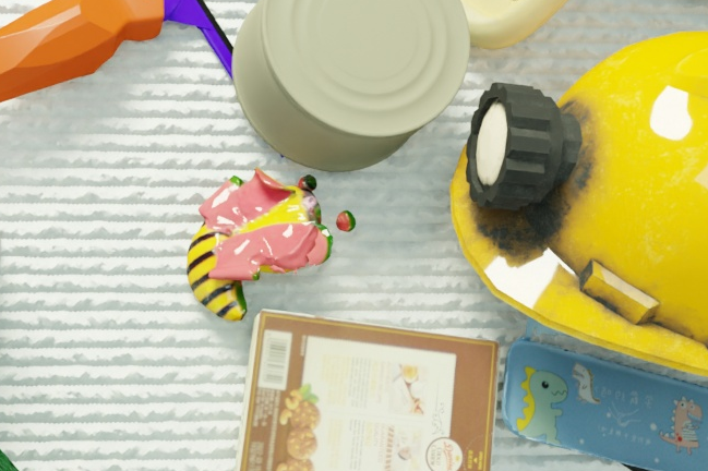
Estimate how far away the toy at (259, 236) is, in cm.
59.6
